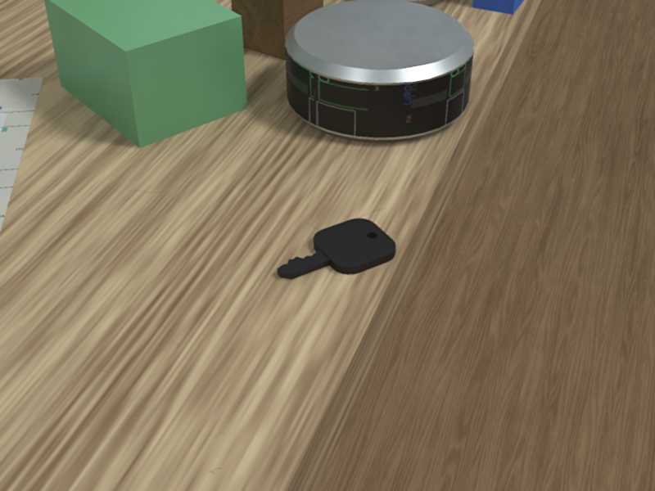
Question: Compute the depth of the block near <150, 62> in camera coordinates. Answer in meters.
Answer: approx. 0.377 m

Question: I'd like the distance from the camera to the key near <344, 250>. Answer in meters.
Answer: approx. 0.330 m

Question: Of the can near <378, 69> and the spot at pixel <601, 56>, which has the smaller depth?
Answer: the can near <378, 69>

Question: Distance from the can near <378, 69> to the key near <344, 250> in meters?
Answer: approx. 0.089 m

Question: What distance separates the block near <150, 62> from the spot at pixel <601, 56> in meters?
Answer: approx. 2.353 m

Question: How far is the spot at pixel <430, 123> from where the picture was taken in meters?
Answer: approx. 0.394 m

